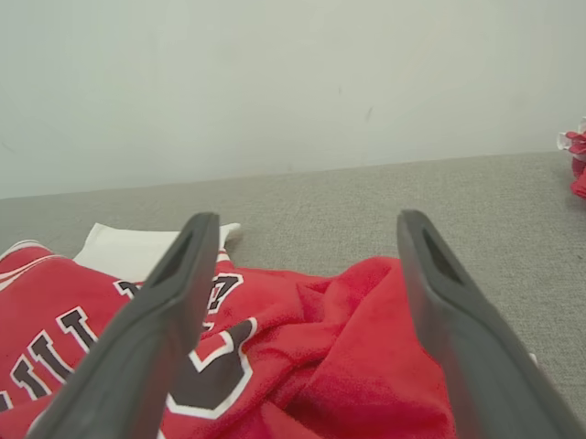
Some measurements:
Operator: Need depth of the spot at (73, 344) from the camera.
[1] 0.118 m [2] 0.235 m
Robot: [2]
Operator: Which is nearer to us in this shot, the spot at (511, 300) or the spot at (514, 32)?
[1] the spot at (514, 32) [2] the spot at (511, 300)
Robot: [2]
Operator: Find the distance between the spot at (477, 244) and the camera.
[1] 0.276 m [2] 0.751 m [3] 0.455 m
Robot: [1]
Operator: What's the z-distance of the spot at (417, 89) from the camera?
[1] 0.933 m [2] 0.514 m [3] 0.156 m [4] 0.284 m
Robot: [2]
Operator: How distant is the spot at (514, 32) from the spot at (464, 219)?
[1] 0.489 m [2] 0.284 m
Robot: [2]
Operator: distance from camera to the spot at (259, 110)?
[1] 0.944 m [2] 0.574 m
Robot: [2]
